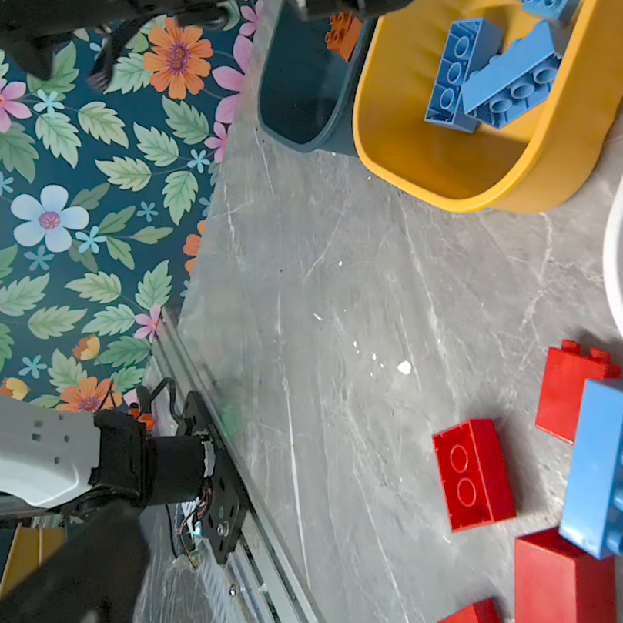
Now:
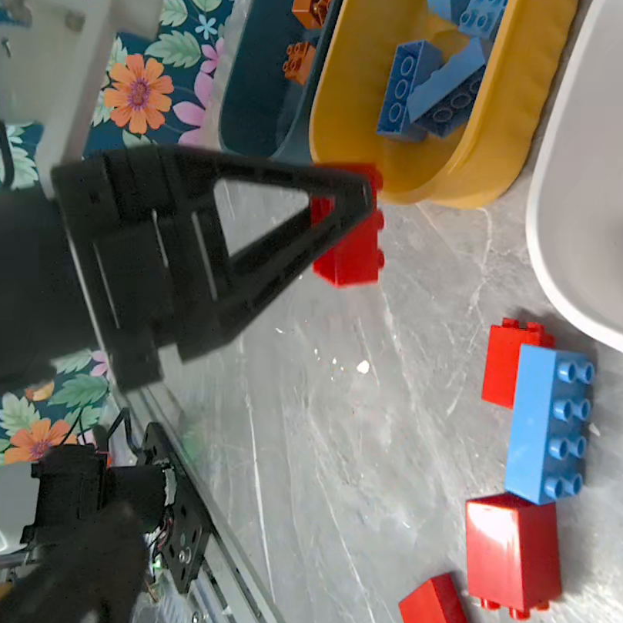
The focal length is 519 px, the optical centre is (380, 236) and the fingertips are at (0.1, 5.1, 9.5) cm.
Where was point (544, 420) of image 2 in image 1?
[610, 468]
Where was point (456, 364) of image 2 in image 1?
[506, 380]
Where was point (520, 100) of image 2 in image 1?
[595, 95]
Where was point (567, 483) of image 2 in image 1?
out of view
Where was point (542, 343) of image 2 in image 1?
[609, 378]
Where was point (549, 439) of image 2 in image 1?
[614, 489]
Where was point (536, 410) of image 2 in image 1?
[601, 455]
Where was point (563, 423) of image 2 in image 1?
out of view
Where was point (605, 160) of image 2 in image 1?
out of view
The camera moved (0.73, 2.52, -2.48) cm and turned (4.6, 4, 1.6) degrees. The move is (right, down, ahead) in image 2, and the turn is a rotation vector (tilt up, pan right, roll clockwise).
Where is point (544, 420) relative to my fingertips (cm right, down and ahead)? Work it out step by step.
In image 1: (610, 468)
Lens distortion: small
With the camera's turn undone = (610, 468) rotated by (-4.6, -4, -1.6) degrees = (583, 506)
Shift in y = 506 - 420 = 86 px
Pixels from centre = 506 - 236 = 270 px
Depth = (focal length × move down - pixels from centre × move ahead) / shift = (519 × 2.52 - 270 × (-2.48)) / 86 = (1307.88 - (-669.6)) / 86 = 1977.48 / 86 = 23.0 cm
Right of the camera ≈ 7.3 cm
Down from the camera ≈ 7.6 cm
From the fingertips = (right, down, depth) - fingertips = (7.3, 7.6, 23.0) - (0.1, 5.1, 9.5) = (7.2, 2.5, 13.5) cm
Between the fingers? no
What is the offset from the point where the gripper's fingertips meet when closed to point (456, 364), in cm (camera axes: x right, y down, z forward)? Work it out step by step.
In image 1: (506, 380)
Lens distortion: small
With the camera's turn undone = (506, 380) rotated by (-4.6, -4, -1.6) degrees = (475, 420)
Shift in y = 420 - 364 = 56 px
Pixels from centre = 420 - 236 = 184 px
Depth = (focal length × move down - pixels from centre × move ahead) / shift = (519 × 2.52 - 184 × (-2.48)) / 56 = (1307.88 - (-456.32)) / 56 = 1764.2 / 56 = 31.5 cm
Right of the camera ≈ 4.6 cm
Down from the camera ≈ 7.3 cm
From the fingertips = (right, down, depth) - fingertips = (4.6, 7.3, 31.5) - (0.1, 5.1, 9.5) = (4.5, 2.2, 22.0) cm
Between the fingers? no
